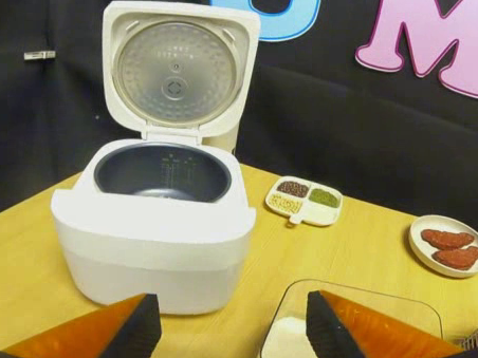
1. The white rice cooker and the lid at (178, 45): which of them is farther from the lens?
In this photo, of the white rice cooker and the lid at (178, 45), the more distant one is the lid.
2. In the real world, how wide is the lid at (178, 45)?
Side to side, the width of the lid at (178, 45) is about 0.24 metres.
